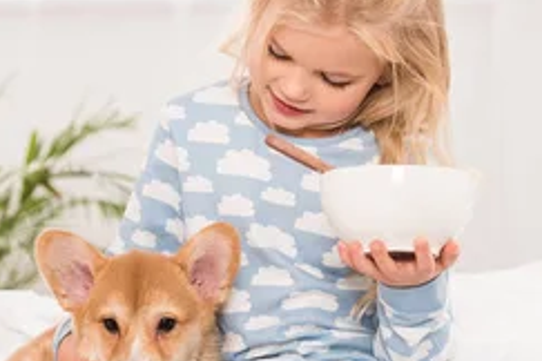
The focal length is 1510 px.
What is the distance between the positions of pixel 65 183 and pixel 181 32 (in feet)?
1.54

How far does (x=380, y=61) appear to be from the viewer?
1.77 m

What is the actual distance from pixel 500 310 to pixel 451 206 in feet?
2.53

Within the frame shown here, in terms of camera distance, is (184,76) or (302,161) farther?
(184,76)

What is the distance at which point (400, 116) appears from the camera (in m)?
1.82

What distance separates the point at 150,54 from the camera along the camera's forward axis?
3653 mm

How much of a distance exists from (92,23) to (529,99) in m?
1.07

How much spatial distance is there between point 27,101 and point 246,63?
6.31 feet

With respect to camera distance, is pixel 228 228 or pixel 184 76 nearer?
pixel 228 228

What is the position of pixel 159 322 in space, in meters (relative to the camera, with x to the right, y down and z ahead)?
(-0.12, 0.16, 1.67)

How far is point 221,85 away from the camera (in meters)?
1.89

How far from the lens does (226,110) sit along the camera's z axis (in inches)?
73.0

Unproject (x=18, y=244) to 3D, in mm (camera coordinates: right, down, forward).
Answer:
(-589, 149, 3514)

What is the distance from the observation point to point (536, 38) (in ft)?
12.1

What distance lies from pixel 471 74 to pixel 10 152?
1.14 m

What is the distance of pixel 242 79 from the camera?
6.23ft

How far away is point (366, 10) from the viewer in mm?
1728

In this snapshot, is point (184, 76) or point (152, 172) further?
point (184, 76)

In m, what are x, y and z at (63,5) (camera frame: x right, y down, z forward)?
(-0.50, -0.42, 3.62)

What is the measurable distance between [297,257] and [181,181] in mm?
171

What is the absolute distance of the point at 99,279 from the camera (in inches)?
66.2
